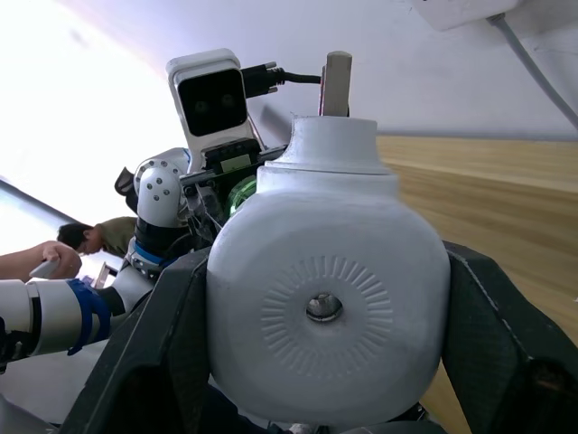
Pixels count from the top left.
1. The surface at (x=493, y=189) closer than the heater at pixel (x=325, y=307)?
no
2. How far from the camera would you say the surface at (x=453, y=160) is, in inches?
18.0 inches
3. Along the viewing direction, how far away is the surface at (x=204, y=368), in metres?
0.081 metres
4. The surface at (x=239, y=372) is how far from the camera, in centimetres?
8.0 centimetres
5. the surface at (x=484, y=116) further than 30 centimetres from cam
yes
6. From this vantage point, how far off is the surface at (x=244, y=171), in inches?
8.8 inches
